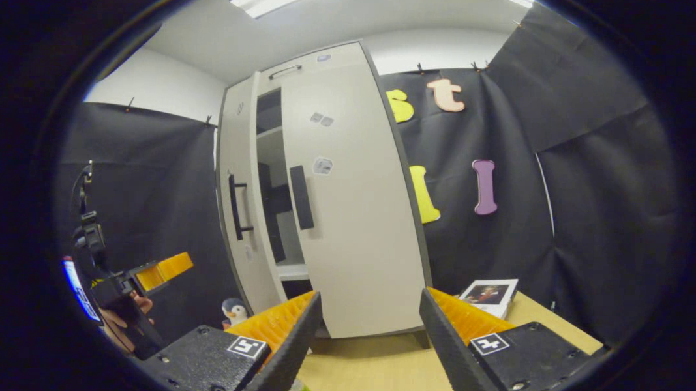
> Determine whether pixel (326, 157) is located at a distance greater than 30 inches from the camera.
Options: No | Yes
No
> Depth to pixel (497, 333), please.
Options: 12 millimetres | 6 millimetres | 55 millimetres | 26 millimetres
55 millimetres
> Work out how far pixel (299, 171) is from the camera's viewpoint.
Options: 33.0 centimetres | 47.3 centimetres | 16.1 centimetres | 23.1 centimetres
47.3 centimetres
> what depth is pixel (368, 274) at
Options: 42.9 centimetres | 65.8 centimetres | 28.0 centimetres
42.9 centimetres
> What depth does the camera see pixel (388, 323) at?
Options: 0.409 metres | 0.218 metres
0.409 metres
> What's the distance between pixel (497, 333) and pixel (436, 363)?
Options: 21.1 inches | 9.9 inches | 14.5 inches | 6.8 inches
21.1 inches
